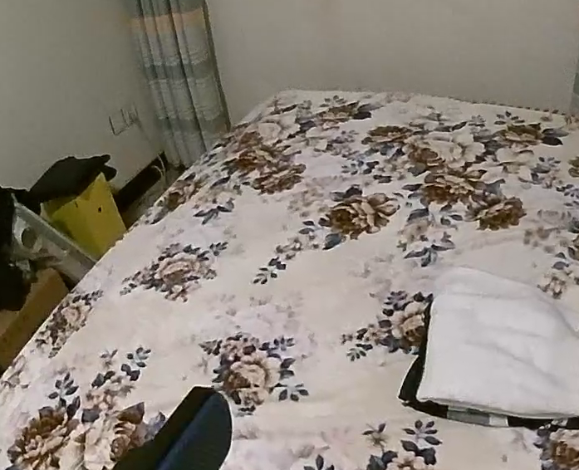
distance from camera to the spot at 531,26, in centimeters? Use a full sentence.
Seen from the camera, the spot at 531,26 lies at a depth of 144.0 cm.
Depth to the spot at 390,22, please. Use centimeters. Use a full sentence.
The spot at 390,22 has a depth from the camera of 171.5 cm.
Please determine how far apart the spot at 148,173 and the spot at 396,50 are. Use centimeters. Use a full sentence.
The actual distance between the spot at 148,173 and the spot at 396,50 is close to 136.6 cm.
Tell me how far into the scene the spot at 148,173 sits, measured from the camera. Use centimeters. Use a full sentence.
The estimated depth of the spot at 148,173 from the camera is 249.0 cm.
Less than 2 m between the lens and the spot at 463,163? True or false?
True.
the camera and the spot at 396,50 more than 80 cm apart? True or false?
True.
